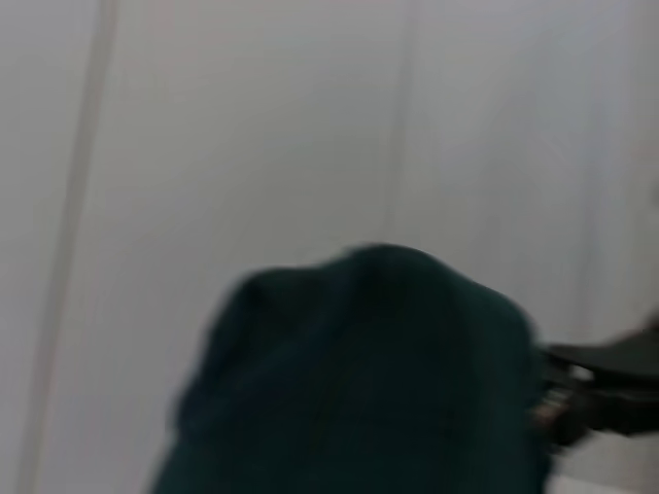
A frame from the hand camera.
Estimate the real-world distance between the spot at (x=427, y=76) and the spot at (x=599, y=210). about 539 millimetres
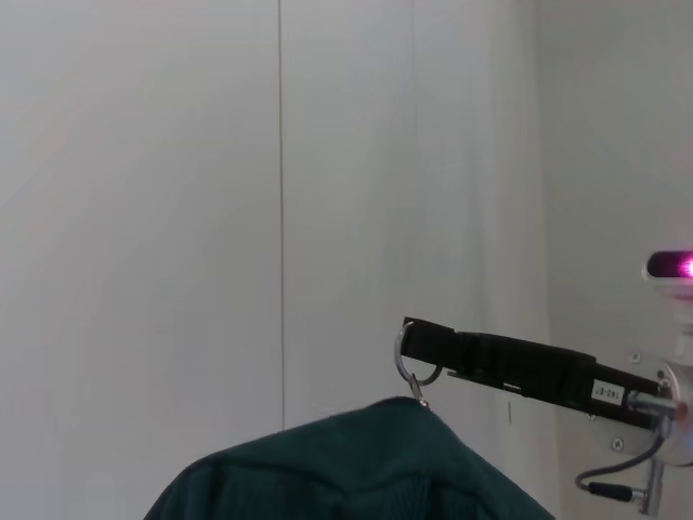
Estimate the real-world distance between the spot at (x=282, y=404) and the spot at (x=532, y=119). about 1140 millimetres
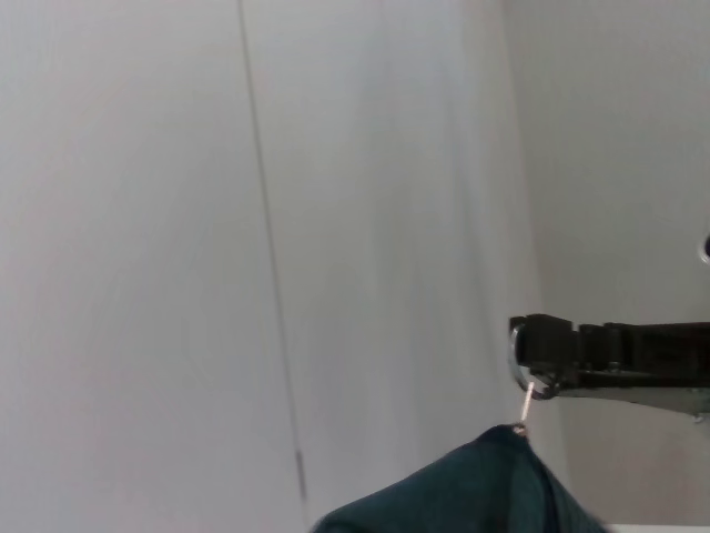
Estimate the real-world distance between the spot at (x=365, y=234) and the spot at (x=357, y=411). about 205 millimetres
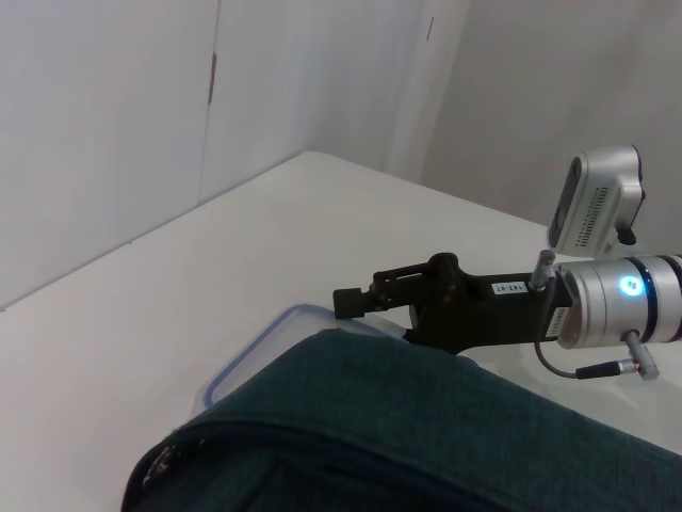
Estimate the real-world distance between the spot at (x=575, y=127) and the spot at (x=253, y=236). about 1065 millimetres
